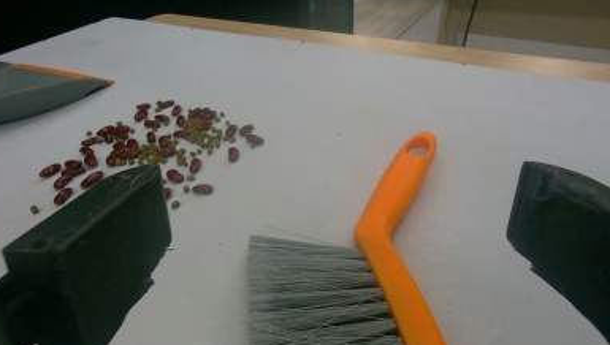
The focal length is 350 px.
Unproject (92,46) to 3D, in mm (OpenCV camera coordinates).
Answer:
(-309, -184, 508)

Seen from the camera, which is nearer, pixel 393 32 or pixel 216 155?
pixel 216 155

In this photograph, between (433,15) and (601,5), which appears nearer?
(601,5)

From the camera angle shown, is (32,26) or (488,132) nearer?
(488,132)

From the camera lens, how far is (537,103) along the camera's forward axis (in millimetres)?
298

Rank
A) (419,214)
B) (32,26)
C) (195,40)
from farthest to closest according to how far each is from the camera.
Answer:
(32,26) > (195,40) > (419,214)

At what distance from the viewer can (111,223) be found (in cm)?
6.6

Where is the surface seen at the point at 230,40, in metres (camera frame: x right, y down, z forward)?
(-0.103, -0.184, 0.483)

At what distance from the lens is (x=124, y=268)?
2.69 inches

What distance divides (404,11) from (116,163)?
298.2 cm

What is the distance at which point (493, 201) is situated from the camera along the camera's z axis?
21.2cm

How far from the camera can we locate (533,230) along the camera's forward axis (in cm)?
7.1

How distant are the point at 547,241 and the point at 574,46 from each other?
148.6 centimetres

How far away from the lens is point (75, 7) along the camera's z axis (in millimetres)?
1119

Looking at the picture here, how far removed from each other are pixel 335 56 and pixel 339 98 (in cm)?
10.6

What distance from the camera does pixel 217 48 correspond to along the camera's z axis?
46.4cm

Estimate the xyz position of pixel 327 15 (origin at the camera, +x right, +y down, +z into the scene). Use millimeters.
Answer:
(116, -815, 1784)

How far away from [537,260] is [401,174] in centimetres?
14.7

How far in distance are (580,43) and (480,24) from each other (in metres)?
0.33

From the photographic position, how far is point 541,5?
1170 mm

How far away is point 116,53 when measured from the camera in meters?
0.48

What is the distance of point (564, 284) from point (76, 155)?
0.33 meters

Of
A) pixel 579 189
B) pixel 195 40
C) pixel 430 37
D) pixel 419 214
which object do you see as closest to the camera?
pixel 579 189
